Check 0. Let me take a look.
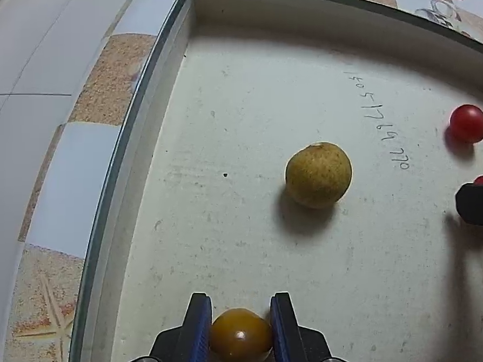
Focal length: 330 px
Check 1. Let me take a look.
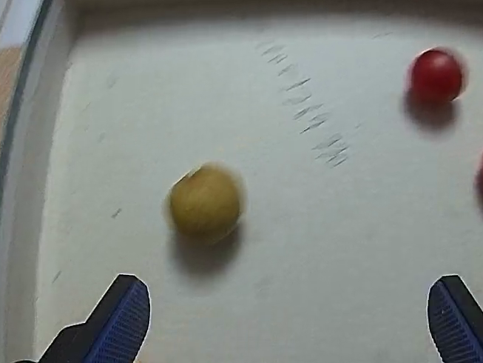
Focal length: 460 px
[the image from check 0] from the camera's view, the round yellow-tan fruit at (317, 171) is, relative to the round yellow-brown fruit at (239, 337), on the right.
